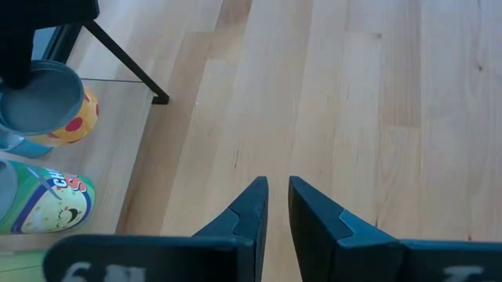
the green-sided can at (45, 195) lateral side vs the fingertips	left
axial distance tip to the green-sided can at (45, 195)	9.4 cm
Cam view up-or-down from the gripper's centerline for the green-sided can at (45, 195)	down
